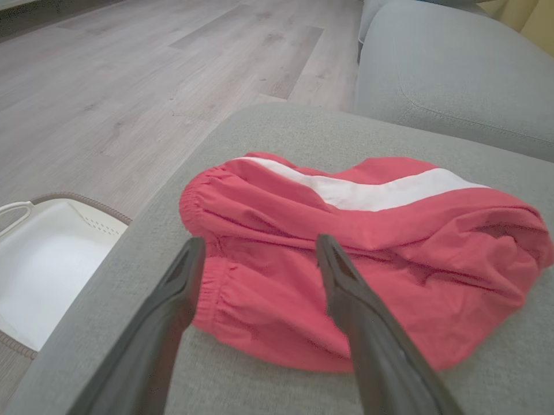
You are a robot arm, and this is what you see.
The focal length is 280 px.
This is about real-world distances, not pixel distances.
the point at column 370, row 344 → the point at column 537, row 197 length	33.8 centimetres
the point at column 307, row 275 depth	17.8 centimetres
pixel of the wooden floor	column 62, row 86
